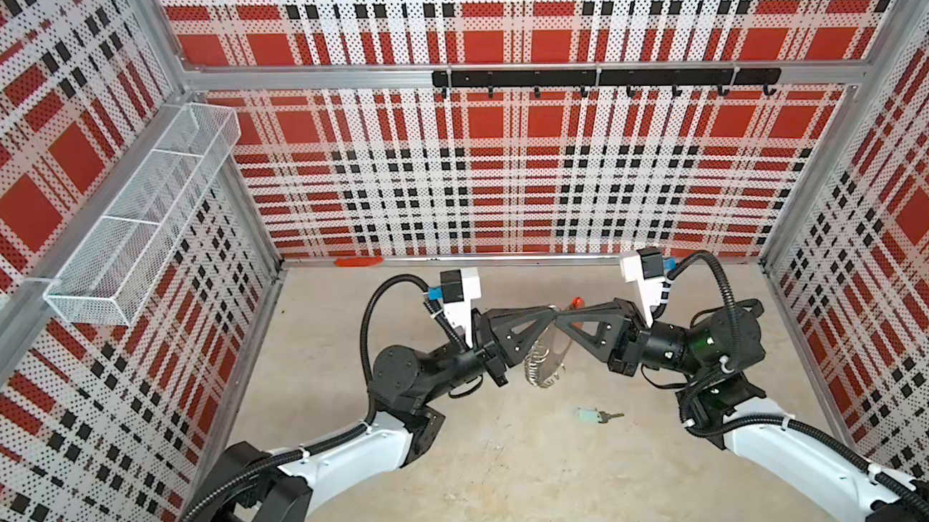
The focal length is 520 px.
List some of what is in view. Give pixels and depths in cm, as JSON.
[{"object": "white wire mesh basket", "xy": [105, 286], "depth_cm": 69.3}, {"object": "black hook rail", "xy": [770, 79], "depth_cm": 90.9}]
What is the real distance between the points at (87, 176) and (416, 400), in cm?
57.1
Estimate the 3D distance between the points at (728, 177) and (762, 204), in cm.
11.8
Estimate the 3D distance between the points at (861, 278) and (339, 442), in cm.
95.6
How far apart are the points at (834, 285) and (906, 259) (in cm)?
19.1
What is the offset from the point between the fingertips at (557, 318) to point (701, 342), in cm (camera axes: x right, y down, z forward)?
15.8, 2.7, -5.9
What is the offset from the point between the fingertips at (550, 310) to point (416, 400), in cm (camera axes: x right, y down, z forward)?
-16.6, 11.0, -2.2
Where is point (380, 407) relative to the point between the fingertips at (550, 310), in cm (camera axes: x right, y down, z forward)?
-21.0, 11.8, -1.9
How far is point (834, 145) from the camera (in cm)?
101.4
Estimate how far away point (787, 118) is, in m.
1.012
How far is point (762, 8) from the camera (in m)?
0.857
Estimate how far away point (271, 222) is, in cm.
120.8
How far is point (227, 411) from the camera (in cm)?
104.1
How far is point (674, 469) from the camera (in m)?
0.920
